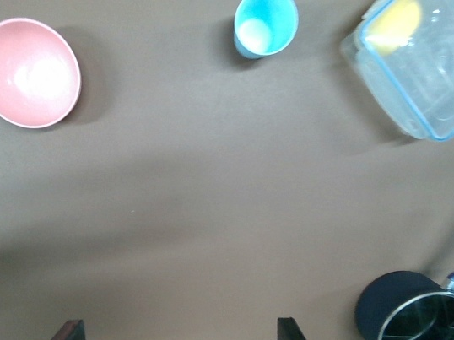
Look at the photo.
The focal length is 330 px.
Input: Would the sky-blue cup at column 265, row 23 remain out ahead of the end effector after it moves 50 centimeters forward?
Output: no
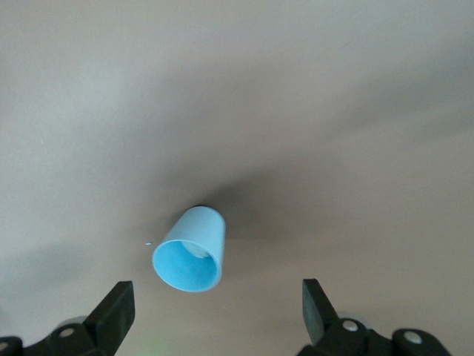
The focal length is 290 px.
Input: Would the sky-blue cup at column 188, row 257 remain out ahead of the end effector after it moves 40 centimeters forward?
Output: no
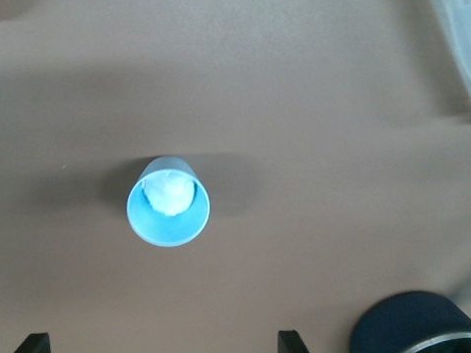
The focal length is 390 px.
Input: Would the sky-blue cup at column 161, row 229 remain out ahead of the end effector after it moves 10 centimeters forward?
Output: yes
